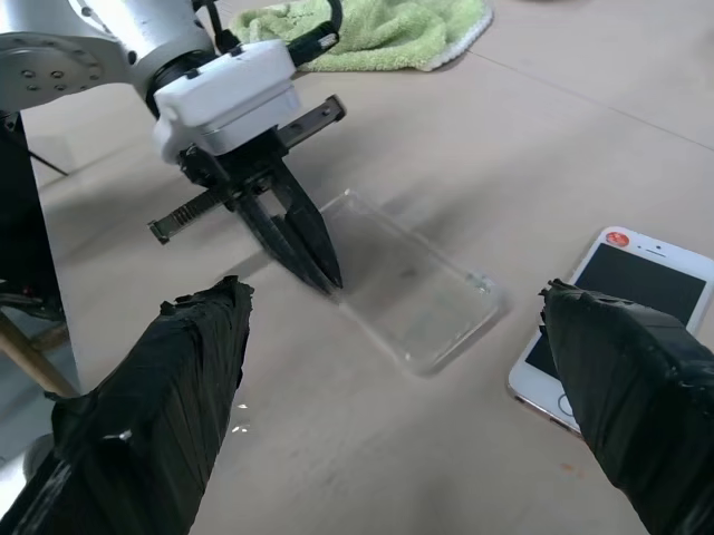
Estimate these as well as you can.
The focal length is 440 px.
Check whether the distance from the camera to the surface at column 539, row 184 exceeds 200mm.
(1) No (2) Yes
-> (2)
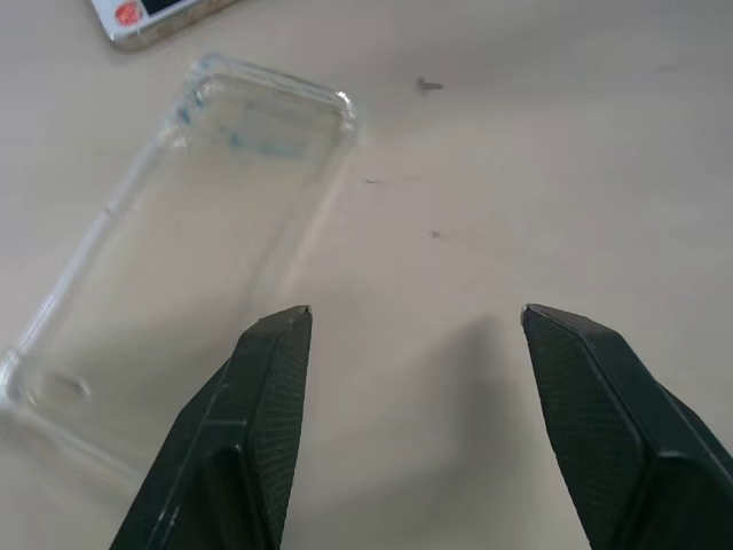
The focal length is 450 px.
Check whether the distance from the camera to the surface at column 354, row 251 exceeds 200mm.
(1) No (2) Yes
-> (1)
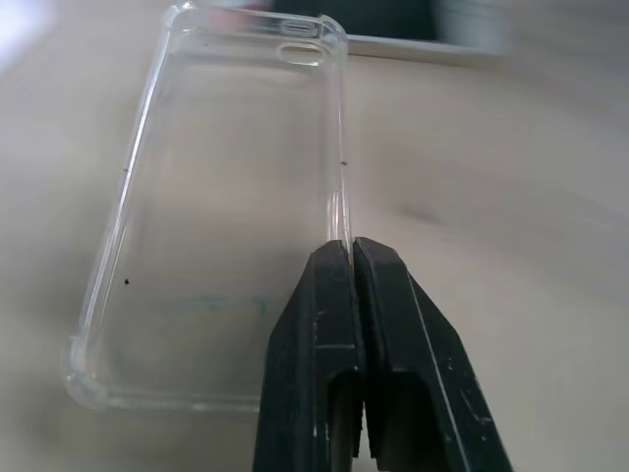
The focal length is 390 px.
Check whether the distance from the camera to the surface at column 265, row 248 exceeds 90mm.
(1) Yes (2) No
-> (1)
